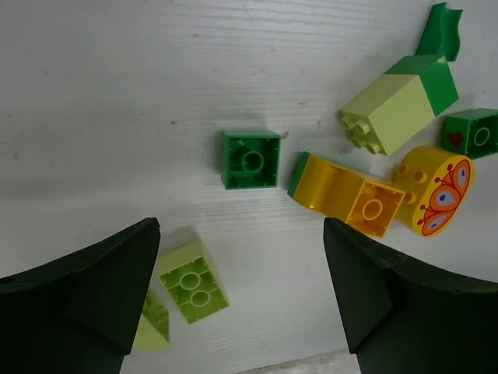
The left/right gap between the gripper fingers and the small dark green square brick at (x=251, y=151) measures 0.6 centimetres to the right.
The left/right gap between the gripper fingers and the lime-green studded plastic brick at (x=185, y=272) measures 3.6 centimetres to the left.
The small dark green square brick at (x=251, y=151) is at a depth of 17.3 centimetres.
